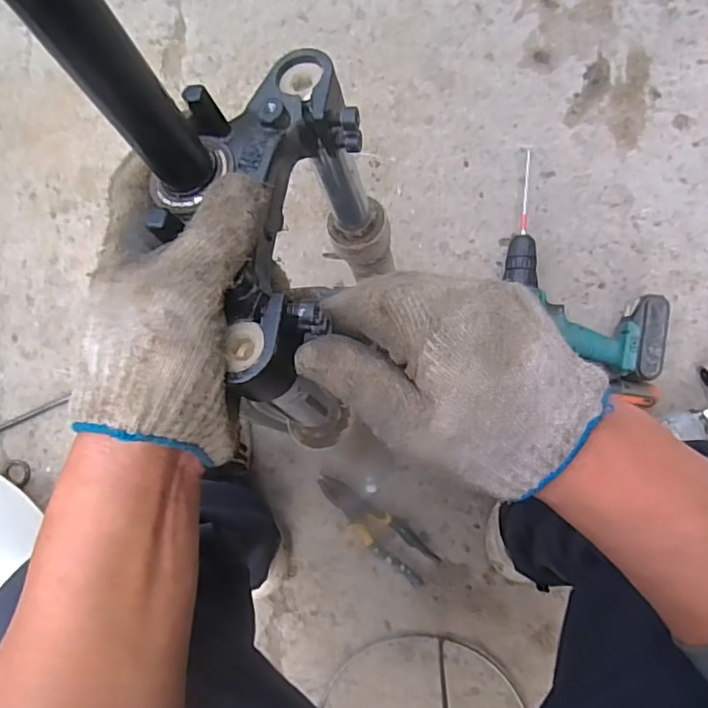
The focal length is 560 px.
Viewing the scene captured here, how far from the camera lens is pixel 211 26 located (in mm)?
861

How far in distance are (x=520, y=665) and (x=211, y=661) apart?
1.762ft

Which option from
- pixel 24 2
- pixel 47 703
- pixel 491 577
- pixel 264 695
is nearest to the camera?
pixel 24 2

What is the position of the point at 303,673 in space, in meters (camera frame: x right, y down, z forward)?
(-0.068, 0.424, 0.748)

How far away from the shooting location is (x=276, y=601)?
75.5cm

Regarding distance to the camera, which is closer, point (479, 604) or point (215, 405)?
point (215, 405)

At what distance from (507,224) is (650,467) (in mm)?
618

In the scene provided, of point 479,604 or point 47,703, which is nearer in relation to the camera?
point 47,703

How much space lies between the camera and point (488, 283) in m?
0.247

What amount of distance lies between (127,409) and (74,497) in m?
0.047

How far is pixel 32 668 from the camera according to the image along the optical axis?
22.7 cm

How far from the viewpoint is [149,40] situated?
0.850 m

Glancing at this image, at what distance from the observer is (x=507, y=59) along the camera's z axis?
845 mm

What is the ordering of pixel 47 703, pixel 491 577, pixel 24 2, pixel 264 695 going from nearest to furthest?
1. pixel 24 2
2. pixel 47 703
3. pixel 264 695
4. pixel 491 577

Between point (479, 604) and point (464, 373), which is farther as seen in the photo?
point (479, 604)

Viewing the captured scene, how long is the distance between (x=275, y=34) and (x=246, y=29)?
0.047 m

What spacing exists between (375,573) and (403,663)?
0.399 feet

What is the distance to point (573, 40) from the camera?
843 mm

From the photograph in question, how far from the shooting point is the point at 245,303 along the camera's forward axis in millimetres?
254

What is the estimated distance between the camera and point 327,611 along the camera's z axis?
75.1 centimetres

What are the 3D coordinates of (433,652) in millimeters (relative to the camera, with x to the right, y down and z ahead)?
(104, 393, 742)

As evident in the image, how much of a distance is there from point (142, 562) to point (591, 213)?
75.5 cm

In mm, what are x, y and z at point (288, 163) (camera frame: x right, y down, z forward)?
(-33, -97, 285)
